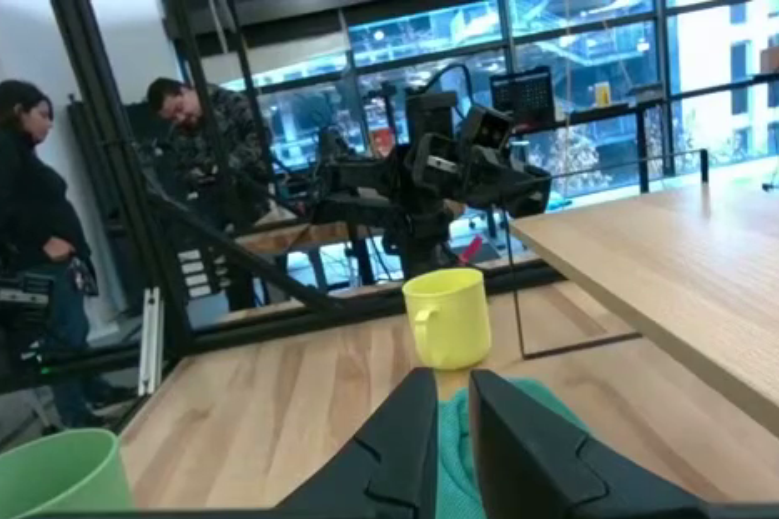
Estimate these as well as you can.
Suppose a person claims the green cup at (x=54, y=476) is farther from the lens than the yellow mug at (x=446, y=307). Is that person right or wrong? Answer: Wrong
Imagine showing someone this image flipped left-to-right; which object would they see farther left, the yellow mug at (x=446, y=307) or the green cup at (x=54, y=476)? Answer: The yellow mug
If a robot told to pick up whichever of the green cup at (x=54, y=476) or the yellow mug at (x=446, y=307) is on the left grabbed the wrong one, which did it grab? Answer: The yellow mug
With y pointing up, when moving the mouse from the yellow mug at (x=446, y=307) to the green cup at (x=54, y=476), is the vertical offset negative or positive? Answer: Negative
